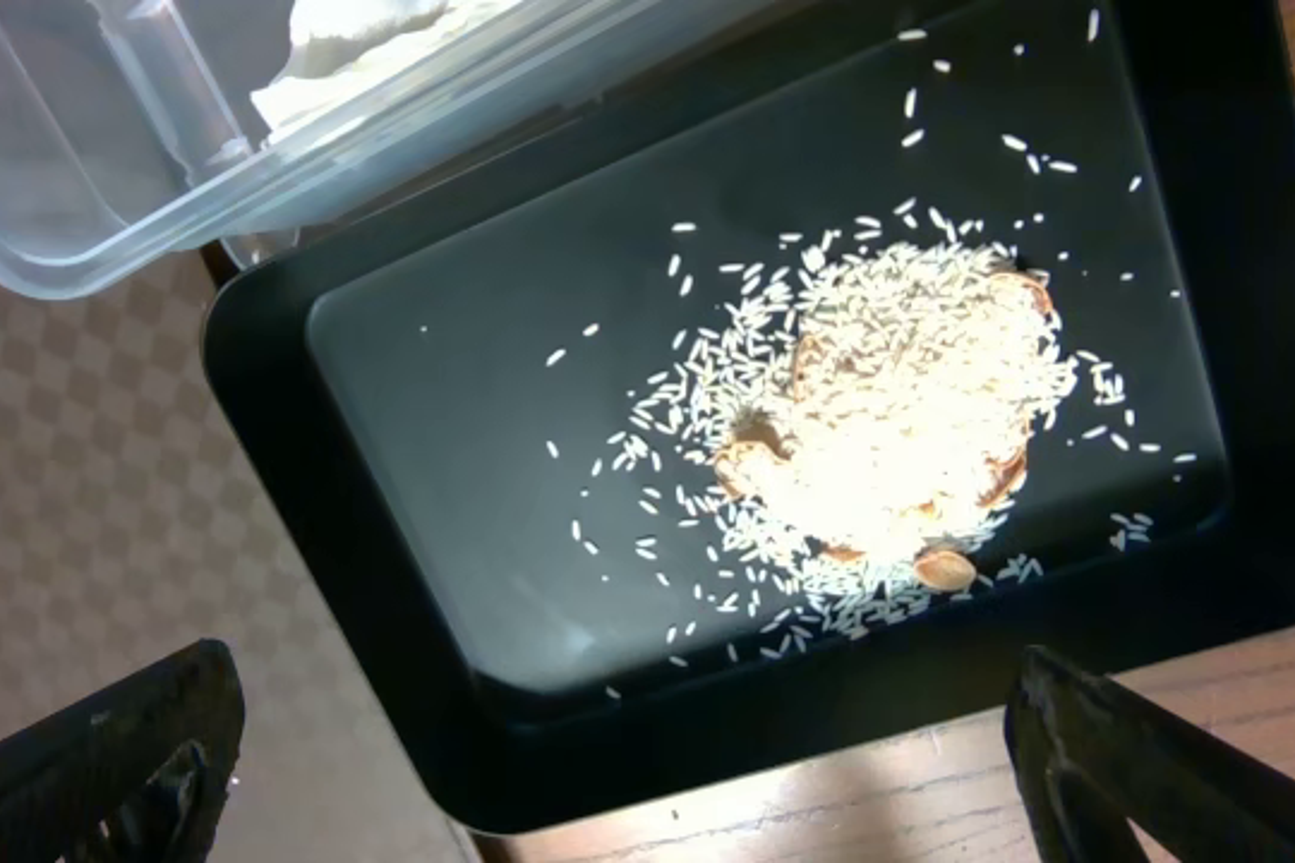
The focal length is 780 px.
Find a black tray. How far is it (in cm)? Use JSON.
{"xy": [394, 396], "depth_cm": 25.2}
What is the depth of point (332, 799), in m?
0.29
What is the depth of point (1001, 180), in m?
0.21
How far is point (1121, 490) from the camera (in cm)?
23.4
